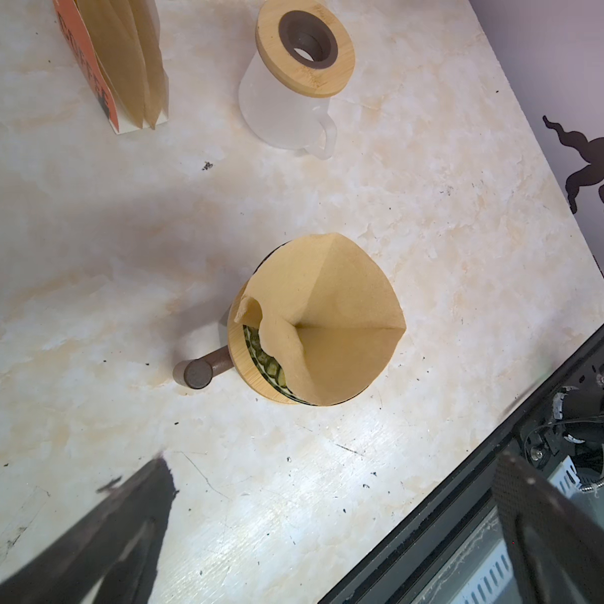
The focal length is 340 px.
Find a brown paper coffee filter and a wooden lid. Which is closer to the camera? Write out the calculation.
Brown paper coffee filter: at (329, 318), depth: about 24.9 cm
Wooden lid: at (297, 78), depth: about 31.1 cm
Comparison: 24.9 < 31.1
Answer: brown paper coffee filter
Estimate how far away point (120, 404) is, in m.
0.287
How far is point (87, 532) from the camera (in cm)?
6.6
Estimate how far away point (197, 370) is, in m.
0.231
